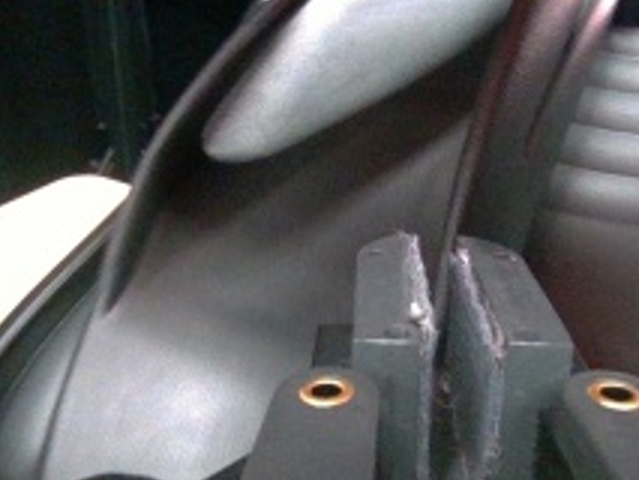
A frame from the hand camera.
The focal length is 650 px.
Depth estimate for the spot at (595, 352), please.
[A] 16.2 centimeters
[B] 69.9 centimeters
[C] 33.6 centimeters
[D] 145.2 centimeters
A
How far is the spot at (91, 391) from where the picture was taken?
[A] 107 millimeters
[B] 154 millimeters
B
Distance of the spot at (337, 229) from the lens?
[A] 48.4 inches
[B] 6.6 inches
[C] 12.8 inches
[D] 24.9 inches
B
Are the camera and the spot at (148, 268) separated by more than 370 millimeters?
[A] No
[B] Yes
A
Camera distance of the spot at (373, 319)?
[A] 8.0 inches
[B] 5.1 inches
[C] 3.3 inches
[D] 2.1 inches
C
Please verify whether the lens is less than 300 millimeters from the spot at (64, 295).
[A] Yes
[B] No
A
